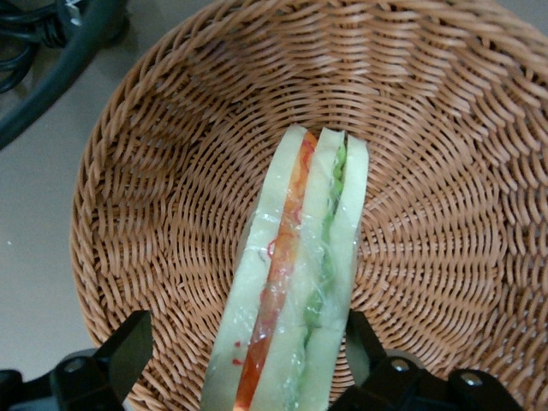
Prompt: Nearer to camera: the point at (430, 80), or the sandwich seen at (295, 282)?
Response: The sandwich seen at (295, 282).

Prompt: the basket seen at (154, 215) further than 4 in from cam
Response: Yes.

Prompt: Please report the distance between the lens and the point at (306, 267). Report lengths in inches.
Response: 5.5 in.

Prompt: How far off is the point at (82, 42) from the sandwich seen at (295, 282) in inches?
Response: 8.0 in.

